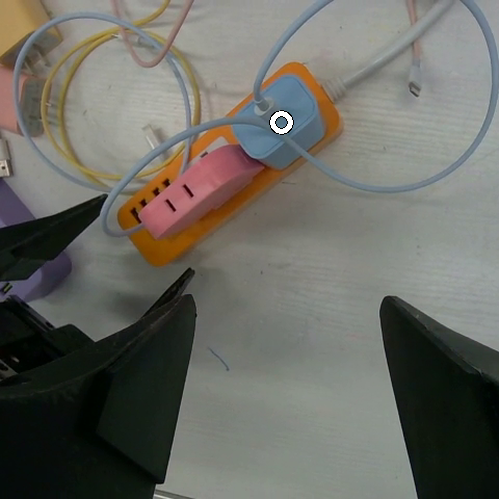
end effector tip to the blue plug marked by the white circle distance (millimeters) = 102
